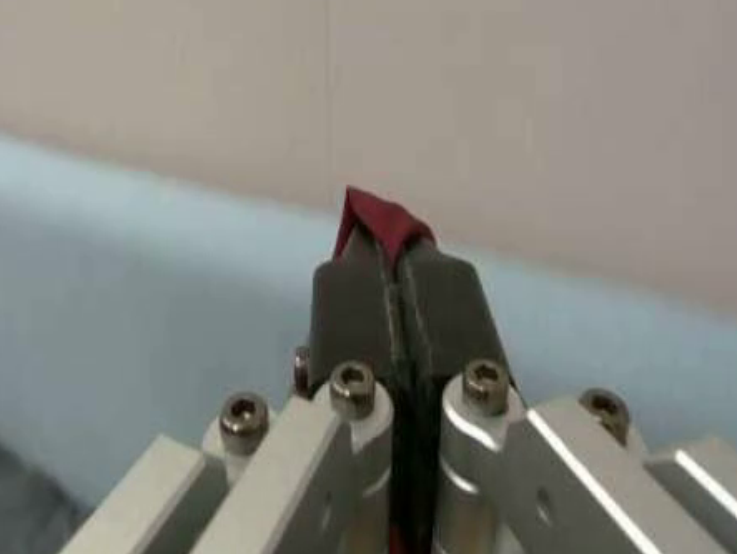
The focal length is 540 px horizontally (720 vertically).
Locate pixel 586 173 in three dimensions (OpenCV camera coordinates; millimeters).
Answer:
(204, -73, 520)

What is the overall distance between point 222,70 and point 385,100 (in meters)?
0.219

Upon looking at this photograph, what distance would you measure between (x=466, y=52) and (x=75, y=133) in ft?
2.032

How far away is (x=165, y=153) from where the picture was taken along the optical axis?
2.435ft

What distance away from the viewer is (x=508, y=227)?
0.572 metres

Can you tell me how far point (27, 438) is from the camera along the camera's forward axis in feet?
2.694

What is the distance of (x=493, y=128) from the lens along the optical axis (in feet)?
1.781

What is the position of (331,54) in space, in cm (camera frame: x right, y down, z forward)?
(-4.1, -18.4, 58.6)

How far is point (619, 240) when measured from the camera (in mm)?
529

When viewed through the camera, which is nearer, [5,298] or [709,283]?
[709,283]

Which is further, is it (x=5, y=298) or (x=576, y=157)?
(x=5, y=298)

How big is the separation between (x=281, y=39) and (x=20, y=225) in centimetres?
42.0

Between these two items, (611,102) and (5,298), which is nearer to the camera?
(611,102)

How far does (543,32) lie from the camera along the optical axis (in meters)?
0.492

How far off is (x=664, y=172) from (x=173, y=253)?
50.1 cm

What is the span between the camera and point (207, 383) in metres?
0.621

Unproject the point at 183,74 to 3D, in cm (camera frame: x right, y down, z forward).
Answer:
(-24.1, -19.8, 67.9)

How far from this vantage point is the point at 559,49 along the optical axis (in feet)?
1.612

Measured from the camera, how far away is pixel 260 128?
662 mm

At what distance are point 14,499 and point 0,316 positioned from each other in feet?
0.675

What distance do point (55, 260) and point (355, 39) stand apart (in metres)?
0.454
